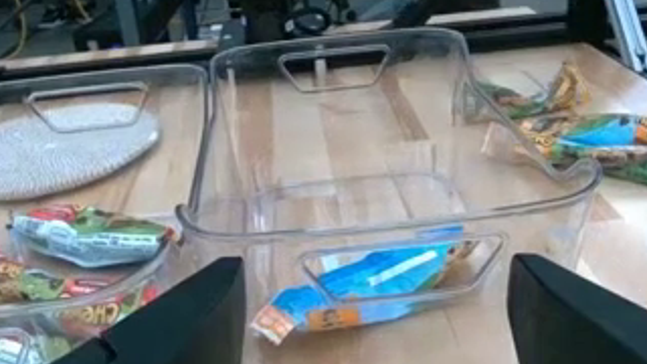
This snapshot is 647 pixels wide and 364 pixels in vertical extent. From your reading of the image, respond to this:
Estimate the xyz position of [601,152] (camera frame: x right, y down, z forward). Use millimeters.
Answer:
(201, -21, 472)

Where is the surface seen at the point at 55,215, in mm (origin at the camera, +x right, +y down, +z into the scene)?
(-179, 22, 437)

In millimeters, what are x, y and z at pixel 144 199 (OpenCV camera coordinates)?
(-137, 13, 502)

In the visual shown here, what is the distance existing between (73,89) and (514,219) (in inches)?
24.81

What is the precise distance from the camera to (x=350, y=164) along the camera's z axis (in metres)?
0.522

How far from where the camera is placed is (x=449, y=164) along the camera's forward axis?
493 millimetres

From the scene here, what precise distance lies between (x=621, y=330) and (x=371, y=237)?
15.5 centimetres

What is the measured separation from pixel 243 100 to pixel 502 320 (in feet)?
1.510

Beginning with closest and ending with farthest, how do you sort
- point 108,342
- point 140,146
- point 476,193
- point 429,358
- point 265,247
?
point 108,342 → point 265,247 → point 429,358 → point 476,193 → point 140,146

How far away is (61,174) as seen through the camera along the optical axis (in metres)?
0.540

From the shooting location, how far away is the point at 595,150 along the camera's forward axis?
476 millimetres

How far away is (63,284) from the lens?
1.261 ft

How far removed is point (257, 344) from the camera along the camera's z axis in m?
0.269

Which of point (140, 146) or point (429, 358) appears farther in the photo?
point (140, 146)

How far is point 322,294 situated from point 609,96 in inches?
18.44

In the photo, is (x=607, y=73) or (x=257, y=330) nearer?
(x=257, y=330)

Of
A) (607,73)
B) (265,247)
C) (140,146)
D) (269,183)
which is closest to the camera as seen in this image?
(265,247)

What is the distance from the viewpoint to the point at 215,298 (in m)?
0.088

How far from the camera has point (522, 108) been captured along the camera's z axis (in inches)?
23.06

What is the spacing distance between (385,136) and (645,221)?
0.223 m

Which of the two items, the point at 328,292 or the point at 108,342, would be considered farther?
the point at 328,292

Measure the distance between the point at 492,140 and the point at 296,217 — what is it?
148 mm

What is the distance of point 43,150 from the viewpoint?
59.3cm
